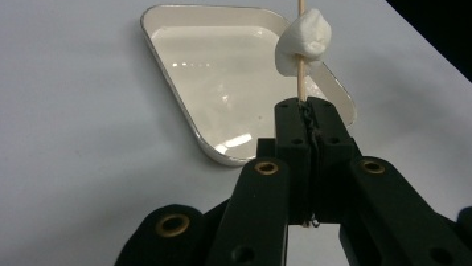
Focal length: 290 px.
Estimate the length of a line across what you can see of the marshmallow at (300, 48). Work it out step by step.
Real size ≈ 3.8 cm
Edge pixels: (278, 71), (327, 22)
Apparent size = sqrt((327 - 278)^2 + (71 - 22)^2) = 69 px
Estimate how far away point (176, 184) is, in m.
0.165
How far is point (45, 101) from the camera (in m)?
0.162
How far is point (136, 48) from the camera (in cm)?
21.5
